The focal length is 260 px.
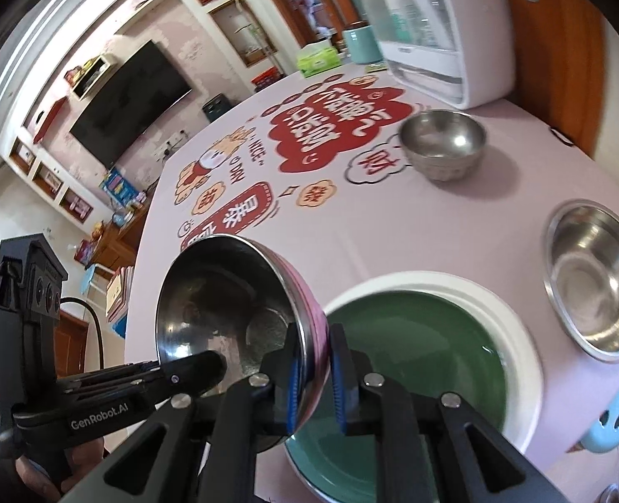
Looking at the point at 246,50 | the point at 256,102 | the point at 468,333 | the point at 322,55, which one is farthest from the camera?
the point at 246,50

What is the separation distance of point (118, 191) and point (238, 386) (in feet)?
8.673

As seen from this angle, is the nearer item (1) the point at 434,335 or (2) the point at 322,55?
(1) the point at 434,335

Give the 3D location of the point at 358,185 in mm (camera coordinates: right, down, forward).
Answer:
(65, -88, 327)

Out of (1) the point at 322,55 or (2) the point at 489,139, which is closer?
(2) the point at 489,139

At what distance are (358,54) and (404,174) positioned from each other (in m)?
0.547

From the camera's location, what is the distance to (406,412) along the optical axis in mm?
57

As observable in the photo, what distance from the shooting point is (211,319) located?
0.163 m

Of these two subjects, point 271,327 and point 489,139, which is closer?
point 271,327

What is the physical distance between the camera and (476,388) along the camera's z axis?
0.128m

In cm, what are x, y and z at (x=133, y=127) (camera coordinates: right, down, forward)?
(-149.8, -107.9, 160.0)

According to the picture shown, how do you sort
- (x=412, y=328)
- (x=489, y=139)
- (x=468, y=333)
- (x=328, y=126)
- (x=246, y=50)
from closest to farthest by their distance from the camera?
1. (x=468, y=333)
2. (x=412, y=328)
3. (x=489, y=139)
4. (x=328, y=126)
5. (x=246, y=50)

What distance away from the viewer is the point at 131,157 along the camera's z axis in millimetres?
1814

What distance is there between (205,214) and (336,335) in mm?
436

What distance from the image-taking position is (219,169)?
0.550 m

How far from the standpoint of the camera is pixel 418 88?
394mm

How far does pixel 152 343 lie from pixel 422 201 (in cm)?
45.3

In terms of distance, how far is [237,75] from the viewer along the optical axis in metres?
1.653

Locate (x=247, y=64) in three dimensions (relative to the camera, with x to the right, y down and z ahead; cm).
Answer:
(-48.6, -146.9, 155.3)

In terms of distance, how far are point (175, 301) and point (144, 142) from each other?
236.8 cm

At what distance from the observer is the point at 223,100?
5.328 feet

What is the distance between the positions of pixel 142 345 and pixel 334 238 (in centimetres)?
37.9

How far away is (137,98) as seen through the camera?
143.6 cm
